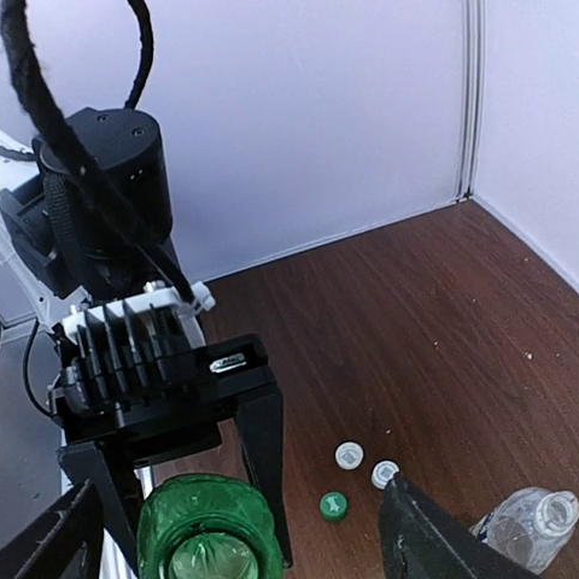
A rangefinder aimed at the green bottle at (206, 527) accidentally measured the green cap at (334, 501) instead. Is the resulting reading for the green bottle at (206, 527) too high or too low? Too high.
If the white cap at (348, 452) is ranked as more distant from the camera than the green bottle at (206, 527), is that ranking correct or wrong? Correct.
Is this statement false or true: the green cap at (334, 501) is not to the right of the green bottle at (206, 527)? False.
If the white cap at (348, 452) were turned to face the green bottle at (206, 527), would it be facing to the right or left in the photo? Left.
